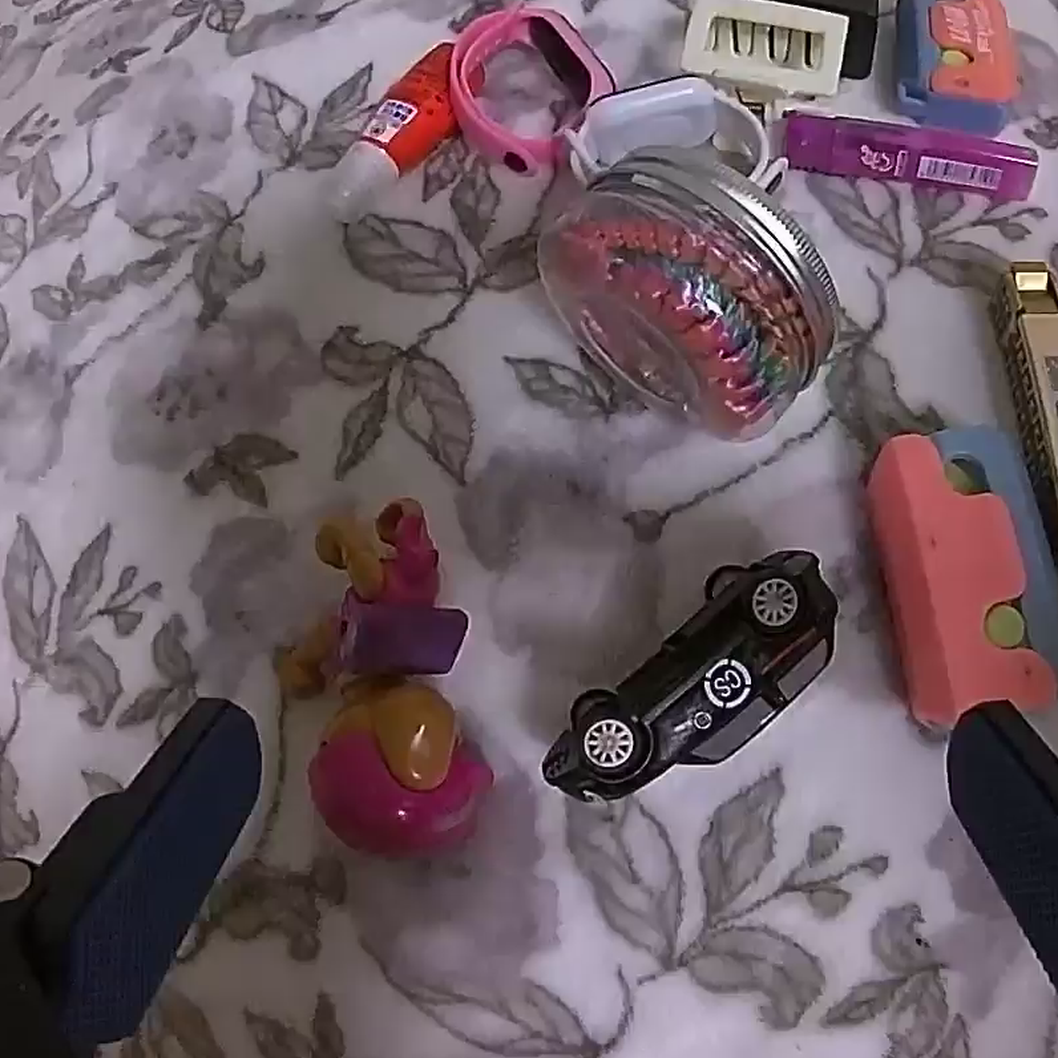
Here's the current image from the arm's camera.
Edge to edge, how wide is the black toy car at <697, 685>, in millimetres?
28 millimetres

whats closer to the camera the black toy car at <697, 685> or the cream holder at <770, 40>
the black toy car

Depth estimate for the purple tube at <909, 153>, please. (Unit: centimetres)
22.3 centimetres

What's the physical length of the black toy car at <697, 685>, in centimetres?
6.9 centimetres

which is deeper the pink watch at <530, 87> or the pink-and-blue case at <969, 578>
the pink watch

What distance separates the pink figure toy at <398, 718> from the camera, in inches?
6.4 inches

